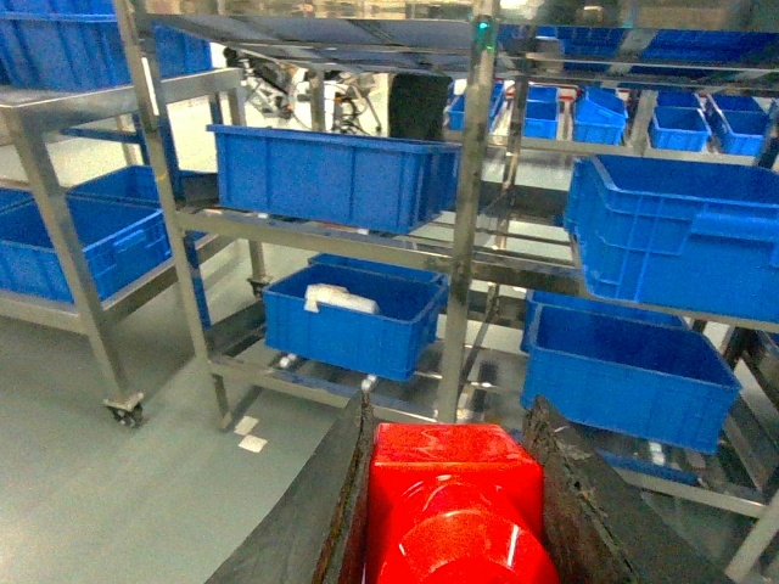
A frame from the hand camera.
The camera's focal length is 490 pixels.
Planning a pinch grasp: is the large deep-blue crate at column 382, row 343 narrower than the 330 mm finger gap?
no
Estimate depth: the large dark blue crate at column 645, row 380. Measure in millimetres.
approximately 1045 mm
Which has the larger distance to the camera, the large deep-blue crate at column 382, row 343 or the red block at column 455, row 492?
the large deep-blue crate
